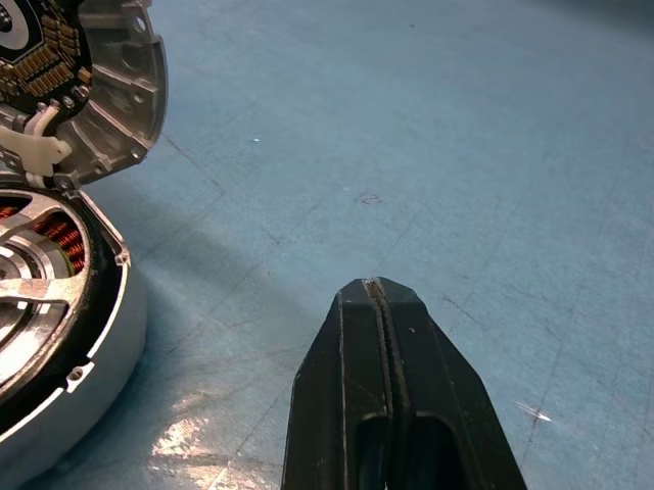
<question>Identify whichever of the housing at (60,336) and the surface at (516,366) lies farther from the camera. Tell me briefly.</question>
<answer>Looks like the surface at (516,366).</answer>
<question>what is distance of the surface at (549,148) to the camera
A rough figure will do. Tell me briefly.</question>
<answer>Depth: 21 cm.</answer>
<question>Tell me how far it is between the housing at (60,336) and the surface at (525,32). A rough figure will do. Answer in a sentence.</question>
<answer>It comes to 34 cm.</answer>
